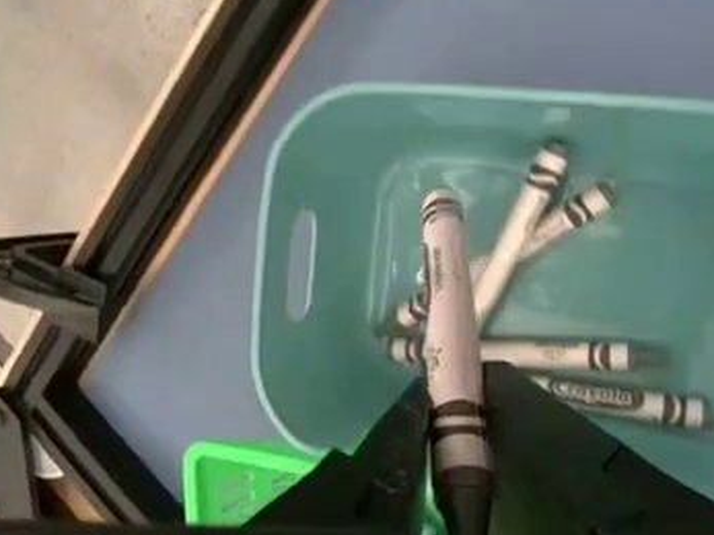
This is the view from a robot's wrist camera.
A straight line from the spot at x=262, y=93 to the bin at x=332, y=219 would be 2.7 inches long.
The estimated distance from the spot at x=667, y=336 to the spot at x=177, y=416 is 7.7 inches.
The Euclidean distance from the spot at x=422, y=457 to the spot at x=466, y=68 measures 6.8 inches.
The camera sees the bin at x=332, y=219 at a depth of 8.3 inches.
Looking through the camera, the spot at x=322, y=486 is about 2.6 inches away.
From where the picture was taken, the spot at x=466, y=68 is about 8.7 inches away.
